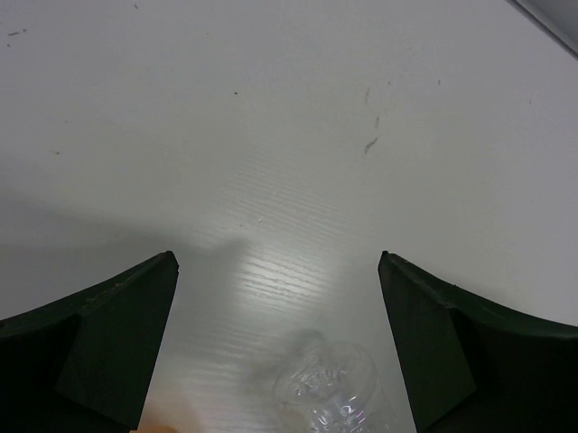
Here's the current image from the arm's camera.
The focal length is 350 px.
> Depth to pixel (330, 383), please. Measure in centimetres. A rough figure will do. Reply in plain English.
From the viewpoint of this photo, pixel (330, 383) is 24cm away.
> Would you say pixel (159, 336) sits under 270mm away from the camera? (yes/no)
Yes
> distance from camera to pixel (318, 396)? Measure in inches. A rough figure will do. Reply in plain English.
The distance from the camera to pixel (318, 396) is 9in.
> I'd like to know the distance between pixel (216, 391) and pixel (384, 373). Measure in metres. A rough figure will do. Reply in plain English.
A straight line from pixel (216, 391) to pixel (384, 373) would be 0.13m long.
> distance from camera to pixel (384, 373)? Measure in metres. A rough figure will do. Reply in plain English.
Pixel (384, 373) appears at a camera distance of 0.26m.
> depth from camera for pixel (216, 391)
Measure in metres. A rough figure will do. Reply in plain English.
From where the picture was taken, pixel (216, 391) is about 0.21m away.
